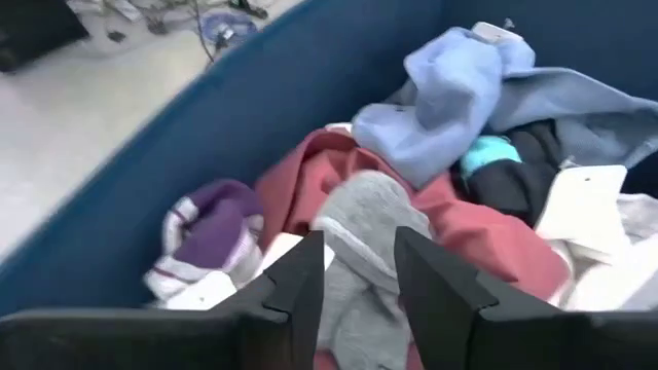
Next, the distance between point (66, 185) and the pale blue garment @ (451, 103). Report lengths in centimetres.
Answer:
163.1 cm
